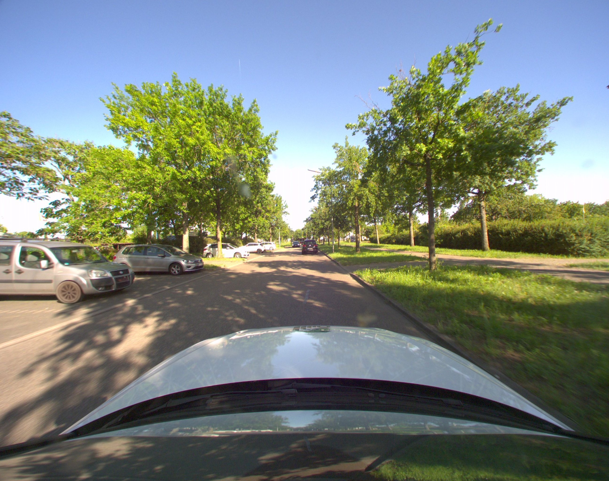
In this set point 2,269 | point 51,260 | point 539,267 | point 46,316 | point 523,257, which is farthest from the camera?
point 523,257

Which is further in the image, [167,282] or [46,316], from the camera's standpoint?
[167,282]

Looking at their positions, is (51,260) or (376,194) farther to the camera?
(376,194)

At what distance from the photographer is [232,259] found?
18.9 metres

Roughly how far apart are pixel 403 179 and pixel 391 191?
13353 mm

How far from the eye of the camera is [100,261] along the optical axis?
24.6 feet

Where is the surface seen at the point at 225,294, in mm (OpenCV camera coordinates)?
(-2468, 1621, 6790)

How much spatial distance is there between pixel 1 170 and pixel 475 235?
31941 millimetres

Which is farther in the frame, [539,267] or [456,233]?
[456,233]

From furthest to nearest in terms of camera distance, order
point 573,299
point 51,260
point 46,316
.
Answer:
point 51,260
point 46,316
point 573,299

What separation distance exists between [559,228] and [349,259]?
1224 cm

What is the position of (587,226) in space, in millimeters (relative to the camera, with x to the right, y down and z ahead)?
(15058, -686, 12311)

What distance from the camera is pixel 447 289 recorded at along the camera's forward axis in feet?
18.4

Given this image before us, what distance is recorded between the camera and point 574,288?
5212 millimetres

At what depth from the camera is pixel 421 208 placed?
29835 millimetres

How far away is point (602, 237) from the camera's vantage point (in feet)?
39.2

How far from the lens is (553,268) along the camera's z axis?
7992mm

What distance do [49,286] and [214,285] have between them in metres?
4.34

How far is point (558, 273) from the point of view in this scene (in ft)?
23.5

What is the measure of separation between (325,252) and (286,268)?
1336 centimetres

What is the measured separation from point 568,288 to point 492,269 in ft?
9.55

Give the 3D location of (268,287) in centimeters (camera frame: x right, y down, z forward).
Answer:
(-133, 157, 749)

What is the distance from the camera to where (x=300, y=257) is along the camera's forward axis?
2033 centimetres
